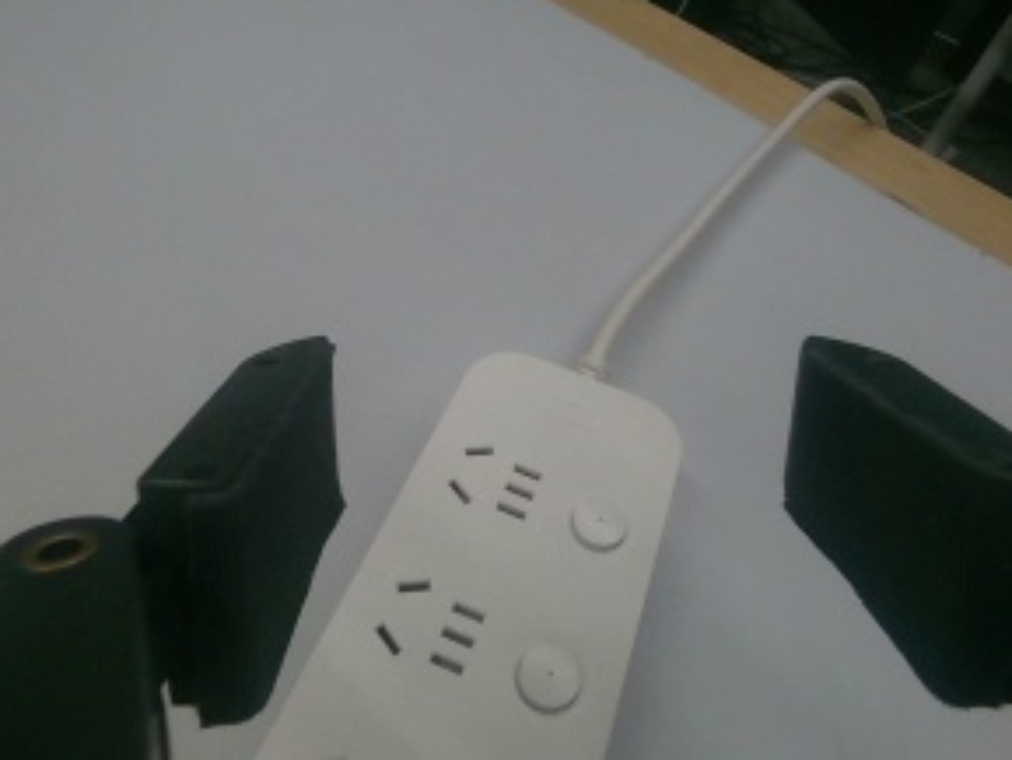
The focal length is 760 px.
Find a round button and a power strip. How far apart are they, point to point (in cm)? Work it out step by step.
Round button: at (548, 674), depth: about 16.9 cm
Power strip: at (467, 663), depth: about 16.9 cm
Gap across the image: about 1.8 cm
Depth gap = 16.9 - 16.9 = 0.0 cm
Straight-line distance = sqrt(gap across the image^2 + depth gap^2) = sqrt(1.8^2 + 0.0^2) = 1.8 cm
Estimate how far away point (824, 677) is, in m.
0.212
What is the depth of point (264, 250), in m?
0.288
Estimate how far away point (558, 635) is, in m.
0.177
